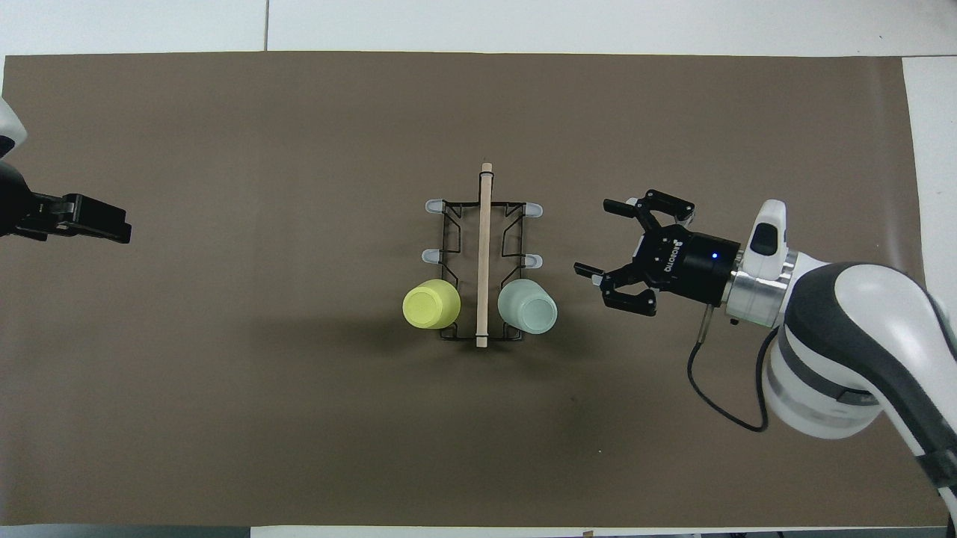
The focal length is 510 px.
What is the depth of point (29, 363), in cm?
84.0
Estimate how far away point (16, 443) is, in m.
0.82
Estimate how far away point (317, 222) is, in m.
0.87
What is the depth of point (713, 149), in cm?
88.1
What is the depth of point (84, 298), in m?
0.85
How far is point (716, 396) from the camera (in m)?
0.84
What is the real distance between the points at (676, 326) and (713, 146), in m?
0.32
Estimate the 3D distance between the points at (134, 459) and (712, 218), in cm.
102.4
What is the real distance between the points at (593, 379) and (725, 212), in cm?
36.3
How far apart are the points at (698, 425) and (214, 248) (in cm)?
84.8
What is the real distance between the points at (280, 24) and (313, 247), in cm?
40.6
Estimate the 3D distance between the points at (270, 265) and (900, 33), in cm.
117.8
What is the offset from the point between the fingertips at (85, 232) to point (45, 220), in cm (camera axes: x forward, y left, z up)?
-9.5, -3.7, 0.4
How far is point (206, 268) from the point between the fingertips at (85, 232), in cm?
30.3
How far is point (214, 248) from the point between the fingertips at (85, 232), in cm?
30.3
